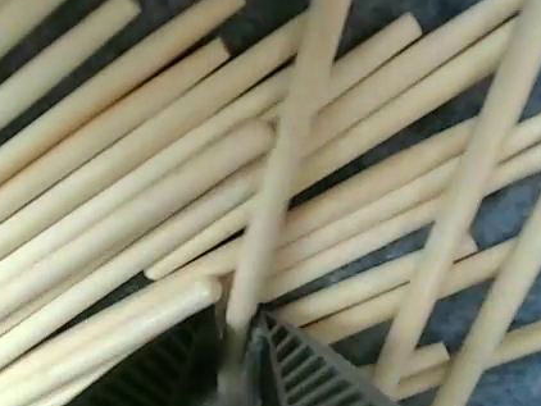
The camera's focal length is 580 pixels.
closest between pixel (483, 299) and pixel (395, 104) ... pixel (395, 104)
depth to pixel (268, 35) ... 0.096 m
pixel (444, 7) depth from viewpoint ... 0.095 m
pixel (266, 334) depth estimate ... 0.114 m
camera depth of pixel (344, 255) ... 0.111 m
